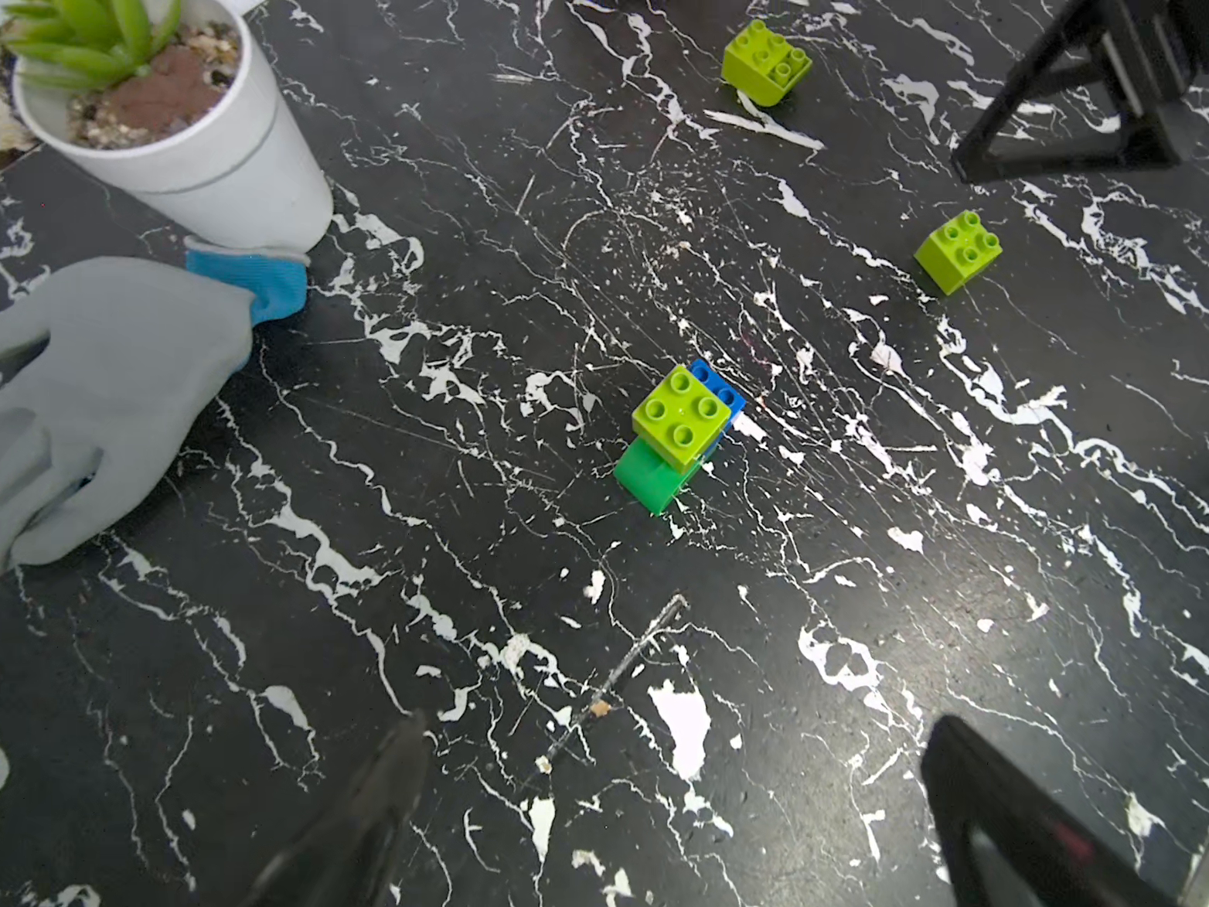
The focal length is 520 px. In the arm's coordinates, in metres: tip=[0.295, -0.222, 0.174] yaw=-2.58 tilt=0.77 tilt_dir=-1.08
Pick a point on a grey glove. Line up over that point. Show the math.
Grey glove: at (145, 326)
Where the gripper would land: (656, 675)
Gap right in the image ≈ -0.248 m
Gap up in the image ≈ 0.150 m
Image right, in the arm's axes = (cos(yaw), sin(yaw)) = (cos(-2.58), sin(-2.58)) = (-0.846, -0.533)
Image up, in the arm's axes = (-sin(yaw), cos(yaw)) = (0.533, -0.846)
Move = gap right × image right + gap up × image up = -0.248 × (-0.846, -0.533) + 0.150 × (0.533, -0.846) = (0.290, 0.005) m
New position = tip + move = (0.295, -0.222) + (0.290, 0.005) = (0.585, -0.217) m
Distance to move = √(0.290² + 0.005²) = 0.290 m
Lined up already (within 0.02 m)? 0.290 ≥ 0.02, so no
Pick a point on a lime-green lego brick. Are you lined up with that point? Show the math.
Lime-green lego brick: at (959, 249)
Where the gripper would land: (656, 675)
Gap right in the image ≈ 0.170 m
Gap up in the image ≈ 0.212 m
Image right, in the arm's axes = (cos(yaw), sin(yaw)) = (cos(-2.58), sin(-2.58)) = (-0.846, -0.533)
Image up, in the arm's axes = (-sin(yaw), cos(yaw)) = (0.533, -0.846)
Move = gap right × image right + gap up × image up = 0.170 × (-0.846, -0.533) + 0.212 × (0.533, -0.846) = (-0.031, -0.270) m
New position = tip + move = (0.295, -0.222) + (-0.031, -0.270) = (0.264, -0.492) m
Distance to move = √((-0.031)² + (-0.270)²) = 0.272 m
Lined up (within 0.02 m)? 0.272 ≥ 0.02, so no
